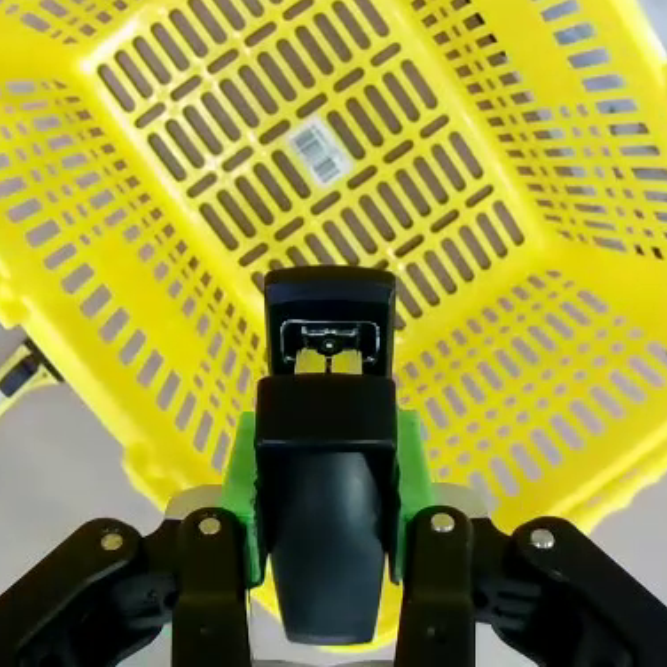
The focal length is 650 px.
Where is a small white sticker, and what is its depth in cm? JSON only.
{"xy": [314, 142], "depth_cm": 38.5}
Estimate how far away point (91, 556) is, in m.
0.09
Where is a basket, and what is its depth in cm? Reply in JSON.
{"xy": [169, 59], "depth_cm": 36.9}
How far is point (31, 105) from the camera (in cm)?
29.4
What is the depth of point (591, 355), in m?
0.31
